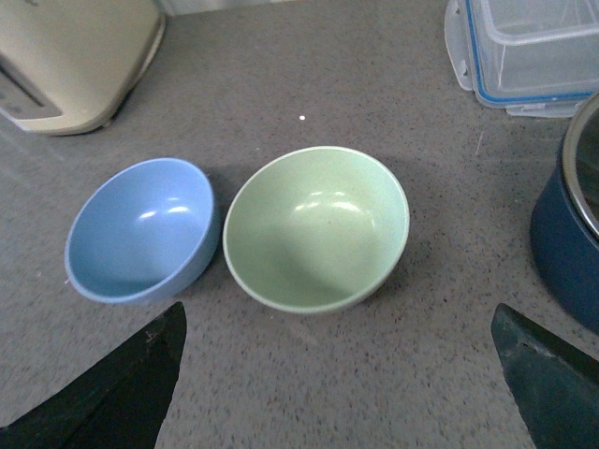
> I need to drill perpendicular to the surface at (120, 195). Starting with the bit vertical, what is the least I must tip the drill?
71 degrees
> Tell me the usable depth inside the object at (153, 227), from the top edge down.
2.1 inches
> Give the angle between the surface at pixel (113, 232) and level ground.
66 degrees
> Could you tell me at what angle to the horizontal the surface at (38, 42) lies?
90 degrees
